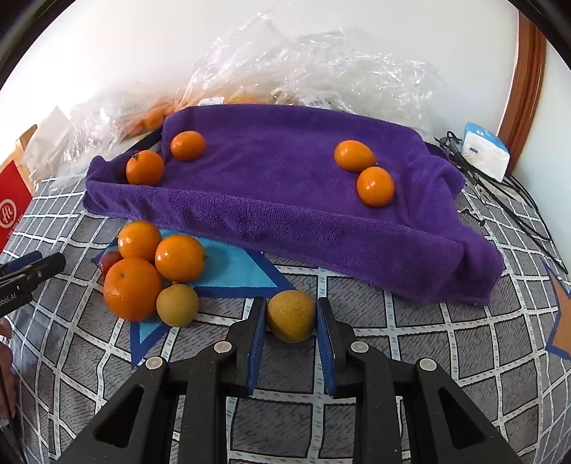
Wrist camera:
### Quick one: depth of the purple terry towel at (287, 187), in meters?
Depth: 0.195 m.

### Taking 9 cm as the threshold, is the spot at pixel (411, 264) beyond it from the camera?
Yes

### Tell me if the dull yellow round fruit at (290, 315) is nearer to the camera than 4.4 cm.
No

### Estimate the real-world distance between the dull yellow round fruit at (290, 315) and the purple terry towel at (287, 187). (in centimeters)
That's roughly 12.2 cm.

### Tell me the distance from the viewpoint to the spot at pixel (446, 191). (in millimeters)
I'd estimate 151 mm.

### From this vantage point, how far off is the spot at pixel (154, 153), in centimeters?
The spot at pixel (154, 153) sits about 19.4 cm away.

